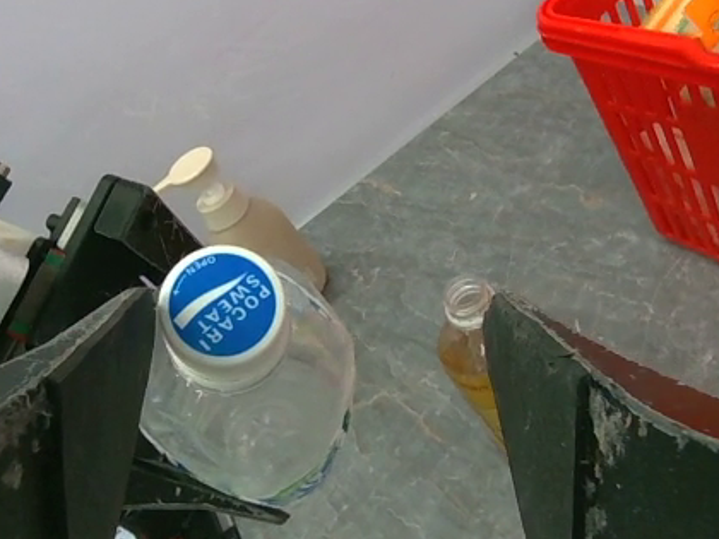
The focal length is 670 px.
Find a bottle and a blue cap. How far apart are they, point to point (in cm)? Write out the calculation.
Bottle: at (249, 396), depth ≈ 17.7 cm
Blue cap: at (221, 296), depth ≈ 16.1 cm
Difference across the image ≈ 2.8 cm
Depth difference = 17.7 - 16.1 = 1.6 cm
Distance = √(difference across the image² + depth difference²) = √(2.8² + 1.6²) = 3.2 cm
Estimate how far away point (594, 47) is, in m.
0.407
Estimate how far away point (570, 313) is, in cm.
56.1
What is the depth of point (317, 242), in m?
0.788
